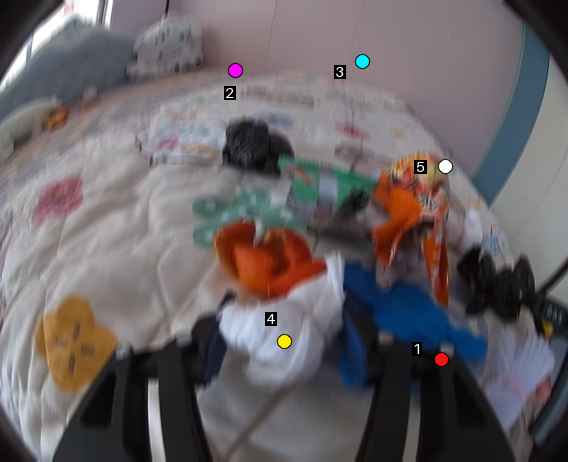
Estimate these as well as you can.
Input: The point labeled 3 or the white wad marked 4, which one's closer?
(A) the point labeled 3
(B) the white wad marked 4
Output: B
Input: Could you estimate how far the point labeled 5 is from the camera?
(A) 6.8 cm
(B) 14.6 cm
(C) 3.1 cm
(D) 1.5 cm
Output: B
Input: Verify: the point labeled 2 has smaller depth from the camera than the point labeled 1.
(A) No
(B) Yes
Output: A
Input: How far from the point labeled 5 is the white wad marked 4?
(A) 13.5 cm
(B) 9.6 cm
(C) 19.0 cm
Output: C
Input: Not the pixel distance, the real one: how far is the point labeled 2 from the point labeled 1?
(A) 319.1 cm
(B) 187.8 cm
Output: B
